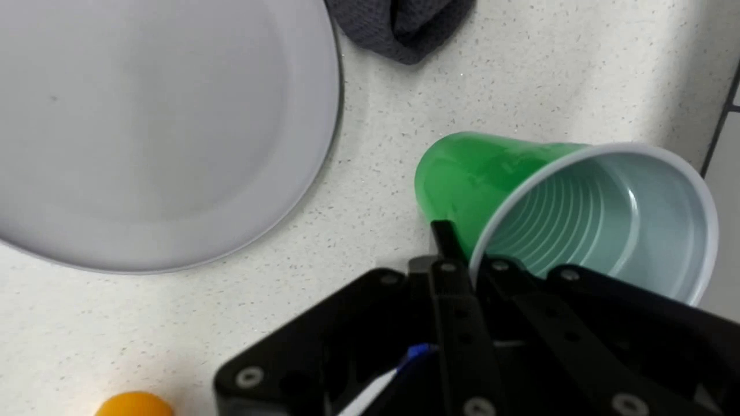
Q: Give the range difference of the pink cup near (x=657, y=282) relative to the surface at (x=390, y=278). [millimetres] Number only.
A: no pink cup in this image
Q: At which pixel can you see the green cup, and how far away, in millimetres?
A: (x=560, y=214), 202 millimeters
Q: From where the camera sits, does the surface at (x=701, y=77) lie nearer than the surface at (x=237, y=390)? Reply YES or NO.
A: NO
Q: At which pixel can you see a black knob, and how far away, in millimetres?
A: no black knob in view
